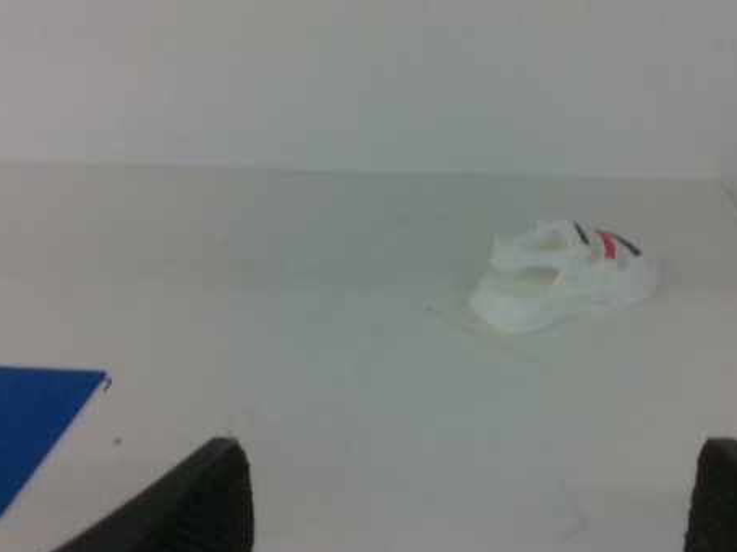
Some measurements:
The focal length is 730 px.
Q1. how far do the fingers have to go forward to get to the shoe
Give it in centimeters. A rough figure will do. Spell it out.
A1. Thirty-one centimetres.

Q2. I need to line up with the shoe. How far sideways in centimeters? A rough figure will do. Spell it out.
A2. Right: seven centimetres.

